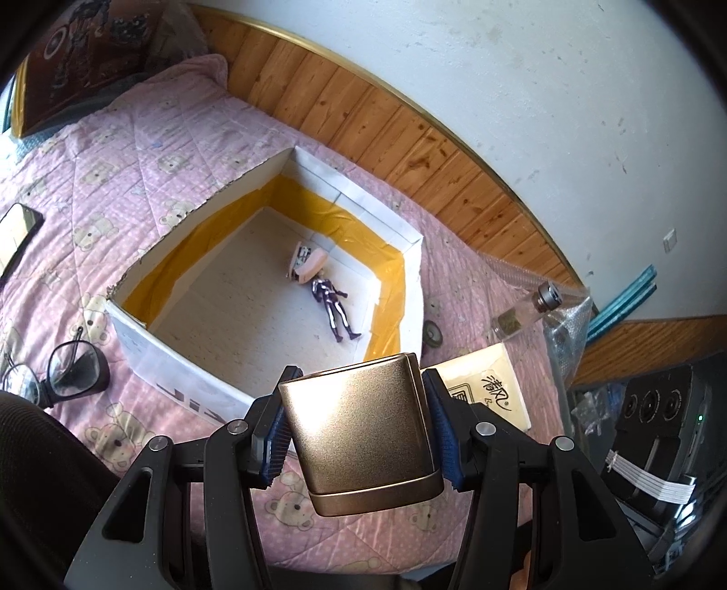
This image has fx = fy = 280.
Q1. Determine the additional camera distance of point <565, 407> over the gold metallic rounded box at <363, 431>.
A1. Approx. 62.3 cm

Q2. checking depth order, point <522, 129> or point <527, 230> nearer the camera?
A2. Point <522, 129>

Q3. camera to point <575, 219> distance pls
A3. Approx. 67.7 cm

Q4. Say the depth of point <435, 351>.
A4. Approx. 45.9 cm

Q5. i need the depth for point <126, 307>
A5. Approx. 15.1 cm

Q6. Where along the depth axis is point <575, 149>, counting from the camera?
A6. Approx. 52.2 cm

